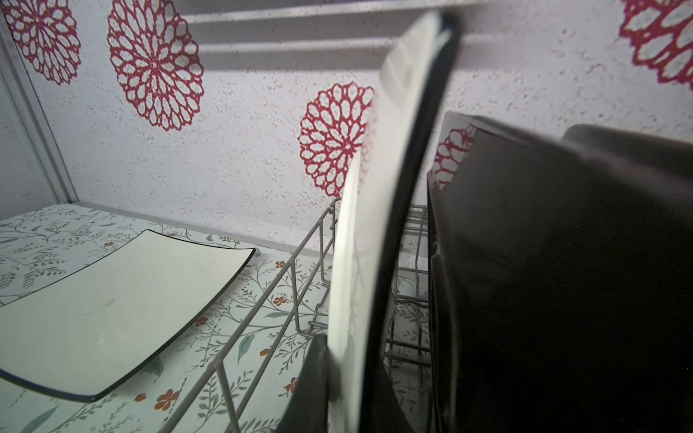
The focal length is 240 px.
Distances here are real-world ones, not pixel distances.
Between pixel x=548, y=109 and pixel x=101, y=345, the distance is 554mm.
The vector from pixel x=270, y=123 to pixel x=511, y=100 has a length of 344mm.
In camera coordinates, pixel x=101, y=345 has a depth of 251mm.
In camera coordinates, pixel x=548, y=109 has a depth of 289mm.
